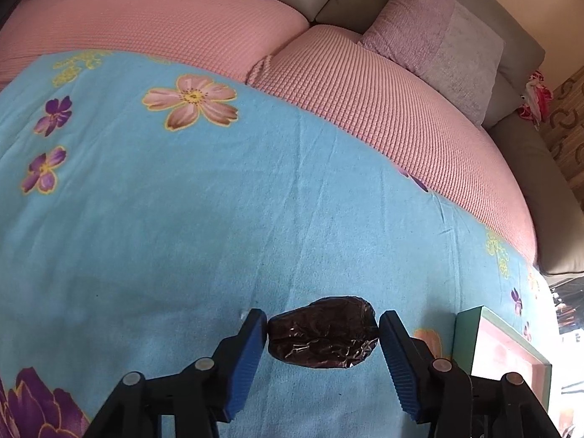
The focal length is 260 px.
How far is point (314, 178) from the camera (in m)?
0.21
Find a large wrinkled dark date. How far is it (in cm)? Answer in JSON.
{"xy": [333, 333], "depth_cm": 11.1}
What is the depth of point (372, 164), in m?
0.26
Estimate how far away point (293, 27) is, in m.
0.45
